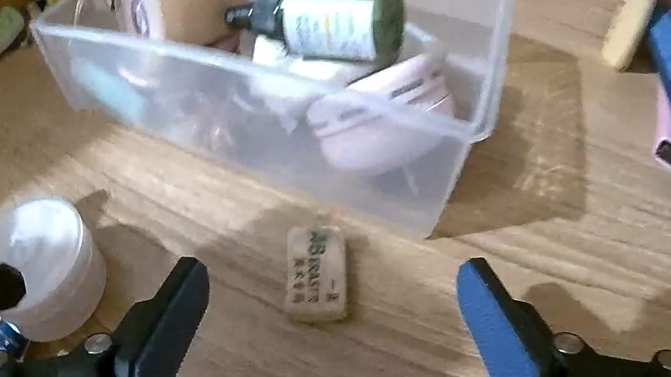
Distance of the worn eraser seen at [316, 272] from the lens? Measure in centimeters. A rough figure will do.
15

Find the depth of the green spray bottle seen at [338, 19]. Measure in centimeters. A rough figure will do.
16

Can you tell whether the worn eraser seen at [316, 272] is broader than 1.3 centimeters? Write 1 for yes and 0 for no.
1

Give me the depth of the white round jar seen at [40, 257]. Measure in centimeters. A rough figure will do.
13

